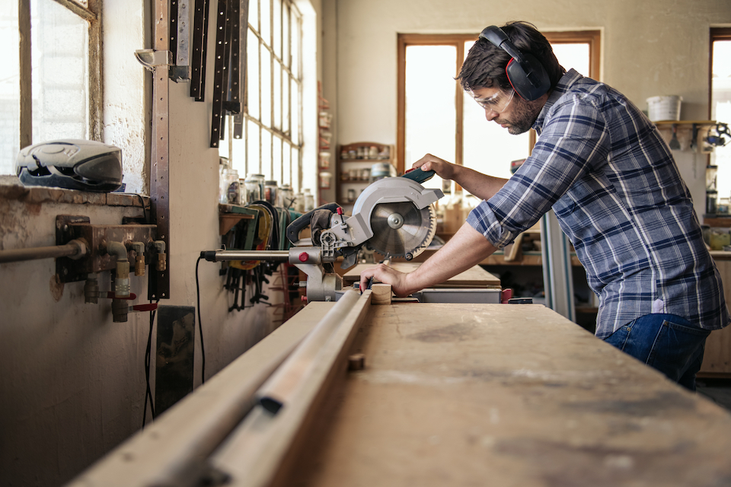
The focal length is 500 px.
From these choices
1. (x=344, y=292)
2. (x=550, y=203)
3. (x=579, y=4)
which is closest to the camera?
(x=550, y=203)

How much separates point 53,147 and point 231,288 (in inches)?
55.8

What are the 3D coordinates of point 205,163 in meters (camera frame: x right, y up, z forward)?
(-0.70, 0.35, 2.19)

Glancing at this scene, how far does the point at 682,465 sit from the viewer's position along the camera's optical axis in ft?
1.66

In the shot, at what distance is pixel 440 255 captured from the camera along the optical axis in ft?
4.08

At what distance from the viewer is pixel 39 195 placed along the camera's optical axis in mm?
1157

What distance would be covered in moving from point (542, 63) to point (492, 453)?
1004mm

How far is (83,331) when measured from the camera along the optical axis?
139 centimetres

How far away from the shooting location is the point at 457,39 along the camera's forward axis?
536 centimetres

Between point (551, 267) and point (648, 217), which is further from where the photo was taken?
point (551, 267)

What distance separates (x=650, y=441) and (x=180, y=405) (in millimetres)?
528

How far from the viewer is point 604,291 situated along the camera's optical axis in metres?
1.22

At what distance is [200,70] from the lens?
1982 millimetres

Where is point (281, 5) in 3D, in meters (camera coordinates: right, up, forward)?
(-0.69, 1.96, 4.14)

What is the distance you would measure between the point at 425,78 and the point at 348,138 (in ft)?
3.48

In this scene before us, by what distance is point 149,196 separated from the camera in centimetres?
173

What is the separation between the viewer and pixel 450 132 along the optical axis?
17.8ft

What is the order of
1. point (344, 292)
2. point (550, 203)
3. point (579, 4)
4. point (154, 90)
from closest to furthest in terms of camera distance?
1. point (550, 203)
2. point (344, 292)
3. point (154, 90)
4. point (579, 4)

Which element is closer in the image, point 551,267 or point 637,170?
point 637,170

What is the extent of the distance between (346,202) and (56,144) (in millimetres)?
4256

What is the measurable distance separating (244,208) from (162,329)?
94 cm

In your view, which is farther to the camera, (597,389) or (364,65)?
(364,65)

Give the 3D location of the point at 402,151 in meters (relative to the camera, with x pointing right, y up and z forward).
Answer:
(0.40, 1.00, 5.48)
